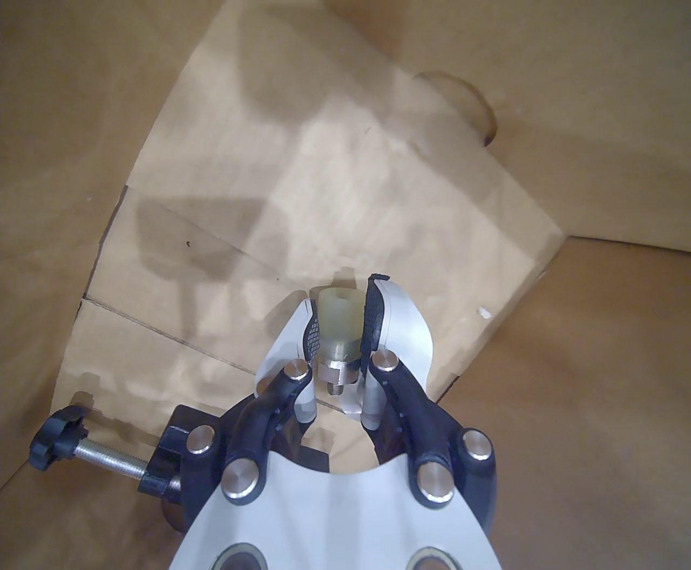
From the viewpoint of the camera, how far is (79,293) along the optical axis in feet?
0.416

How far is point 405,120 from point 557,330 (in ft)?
0.453

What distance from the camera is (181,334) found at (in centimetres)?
14.6

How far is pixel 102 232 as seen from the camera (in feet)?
0.393

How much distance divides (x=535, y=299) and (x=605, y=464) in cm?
9.1

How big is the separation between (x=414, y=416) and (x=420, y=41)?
5.34 inches

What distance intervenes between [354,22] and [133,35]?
0.086m

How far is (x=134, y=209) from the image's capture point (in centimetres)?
12.1

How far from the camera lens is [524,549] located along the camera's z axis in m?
0.105

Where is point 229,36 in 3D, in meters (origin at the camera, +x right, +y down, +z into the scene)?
(-0.047, -0.111, 0.103)

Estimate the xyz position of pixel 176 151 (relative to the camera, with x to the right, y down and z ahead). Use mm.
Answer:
(-75, -65, 116)

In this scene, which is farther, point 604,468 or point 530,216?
point 530,216

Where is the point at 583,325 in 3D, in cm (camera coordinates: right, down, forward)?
(12.6, 1.7, 12.8)

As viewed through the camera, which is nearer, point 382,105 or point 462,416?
point 382,105

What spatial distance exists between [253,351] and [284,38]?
0.158 m

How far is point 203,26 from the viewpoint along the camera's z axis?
99mm

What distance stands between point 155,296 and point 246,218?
6.4cm

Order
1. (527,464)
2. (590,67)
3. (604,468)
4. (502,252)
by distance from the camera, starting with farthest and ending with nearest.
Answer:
(502,252) > (527,464) > (604,468) > (590,67)

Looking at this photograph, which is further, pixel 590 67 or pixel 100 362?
pixel 100 362

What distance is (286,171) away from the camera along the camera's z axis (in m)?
0.125

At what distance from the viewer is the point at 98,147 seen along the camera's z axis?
0.089 m

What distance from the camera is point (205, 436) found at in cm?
7.0

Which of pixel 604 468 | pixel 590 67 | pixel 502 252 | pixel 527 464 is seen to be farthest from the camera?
pixel 502 252
